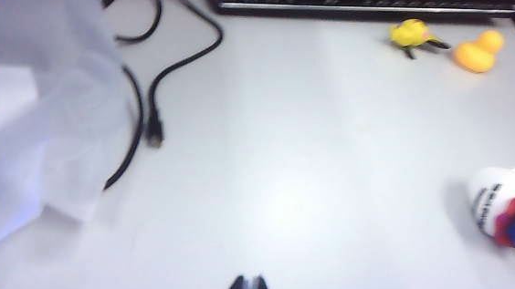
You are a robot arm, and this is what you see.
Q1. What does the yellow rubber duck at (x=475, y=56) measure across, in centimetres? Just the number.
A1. 3.7

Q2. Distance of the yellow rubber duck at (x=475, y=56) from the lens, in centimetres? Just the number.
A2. 47.0

